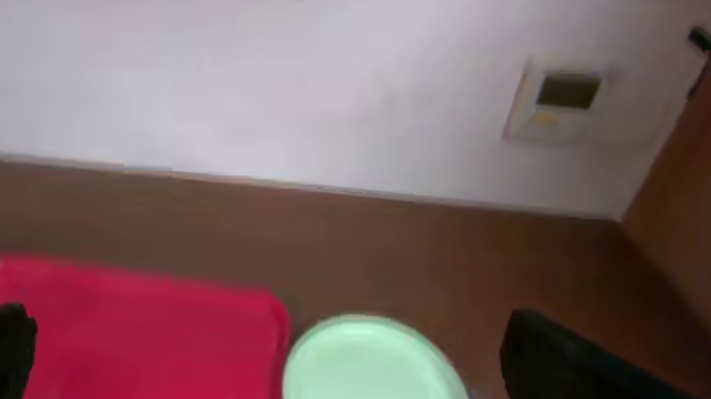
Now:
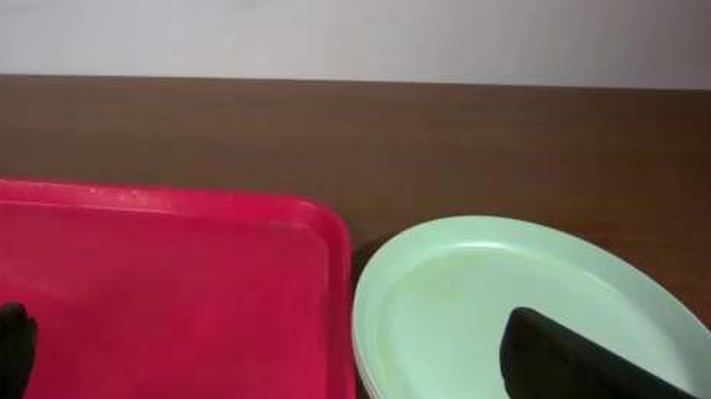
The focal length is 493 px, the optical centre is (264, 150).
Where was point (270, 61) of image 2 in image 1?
[252, 169]
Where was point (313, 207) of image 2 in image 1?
[273, 301]
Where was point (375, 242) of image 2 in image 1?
[305, 325]
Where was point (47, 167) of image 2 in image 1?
[97, 252]
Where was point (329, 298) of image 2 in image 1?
[273, 362]
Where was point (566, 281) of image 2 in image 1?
[408, 361]
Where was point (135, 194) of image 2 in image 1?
[159, 283]
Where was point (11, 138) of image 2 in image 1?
[68, 224]
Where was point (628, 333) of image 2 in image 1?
[431, 394]
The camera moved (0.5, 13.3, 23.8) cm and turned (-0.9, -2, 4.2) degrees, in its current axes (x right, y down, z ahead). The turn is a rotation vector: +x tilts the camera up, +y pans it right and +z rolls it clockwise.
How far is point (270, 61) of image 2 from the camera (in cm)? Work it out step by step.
Same point in image 1: (252, 169)
Lens distortion: small
Without the rotation = (252, 169) rotated by (0.9, 2, -4.2) degrees = (270, 161)
Parallax in y = 161 − 61 = 100 px
Pixels from centre = 161 − 150 = 11 px
Depth = (focal length × move down − pixels from centre × move ahead) / parallax = (493 × 13.3 − 11 × 23.8) / 100 = (6556.9 − 261.8) / 100 = 6295.1 / 100 = 63.0 cm
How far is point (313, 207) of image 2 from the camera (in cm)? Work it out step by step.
Same point in image 1: (273, 301)
Lens distortion: small
Without the rotation = (273, 301) rotated by (0.9, 2, -4.2) degrees = (301, 291)
Parallax in y = 291 − 207 = 84 px
Pixels from centre = 291 − 150 = 141 px
Depth = (focal length × move down − pixels from centre × move ahead) / parallax = (493 × 13.3 − 141 × 23.8) / 84 = (6556.9 − 3355.8) / 84 = 3201.1 / 84 = 38.1 cm
